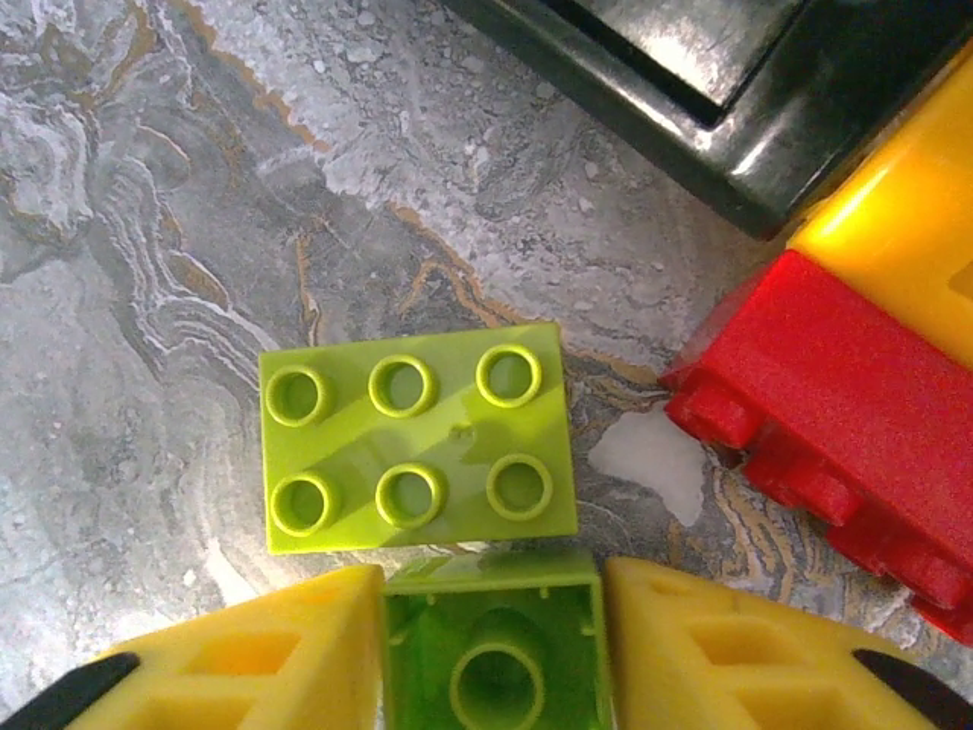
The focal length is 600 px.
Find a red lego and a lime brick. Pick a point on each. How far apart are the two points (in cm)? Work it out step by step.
Red lego: at (849, 411), depth ≈ 7.2 cm
Lime brick: at (423, 440), depth ≈ 8.9 cm
Difference across the image ≈ 5.4 cm
Depth difference = 8.9 - 7.2 = 1.7 cm
Straight-line distance = √(difference across the image² + depth difference²) = √(5.4² + 1.7²) = 5.7 cm
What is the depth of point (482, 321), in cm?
11.0
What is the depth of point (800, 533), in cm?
10.1
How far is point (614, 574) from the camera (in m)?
0.09
